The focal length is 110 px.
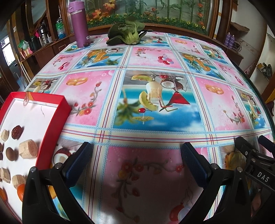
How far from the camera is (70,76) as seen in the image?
0.198m

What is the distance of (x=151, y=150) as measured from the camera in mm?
111

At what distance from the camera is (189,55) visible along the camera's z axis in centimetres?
26.8

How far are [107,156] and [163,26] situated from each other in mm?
1234

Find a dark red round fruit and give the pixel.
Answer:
(16, 132)

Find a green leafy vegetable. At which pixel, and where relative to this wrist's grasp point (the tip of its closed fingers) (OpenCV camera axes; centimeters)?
(127, 33), offset (-2.7, -28.1, 12.8)

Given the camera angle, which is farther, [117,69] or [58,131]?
[117,69]

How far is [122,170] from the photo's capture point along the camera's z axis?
0.320 ft

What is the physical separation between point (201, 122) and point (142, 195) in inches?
4.72

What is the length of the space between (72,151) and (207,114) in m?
0.199

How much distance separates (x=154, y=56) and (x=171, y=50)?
0.310ft

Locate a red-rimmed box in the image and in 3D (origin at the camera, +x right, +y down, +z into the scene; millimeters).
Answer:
(56,124), at (-107, 14, 112)

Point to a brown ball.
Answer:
(10, 153)

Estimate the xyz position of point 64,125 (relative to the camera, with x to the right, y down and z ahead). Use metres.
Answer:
(-0.104, 0.017, 0.127)

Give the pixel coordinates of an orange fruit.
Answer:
[21, 192]

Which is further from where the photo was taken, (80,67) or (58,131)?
(80,67)

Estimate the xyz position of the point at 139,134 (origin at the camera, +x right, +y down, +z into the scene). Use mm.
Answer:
(4, 24, 122)

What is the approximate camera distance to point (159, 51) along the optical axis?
26.7 centimetres

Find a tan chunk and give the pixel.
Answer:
(28,148)

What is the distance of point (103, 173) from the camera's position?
95 mm

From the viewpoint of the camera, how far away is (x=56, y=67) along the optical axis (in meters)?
0.239

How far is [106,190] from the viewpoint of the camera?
83 mm

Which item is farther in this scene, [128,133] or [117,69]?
[117,69]
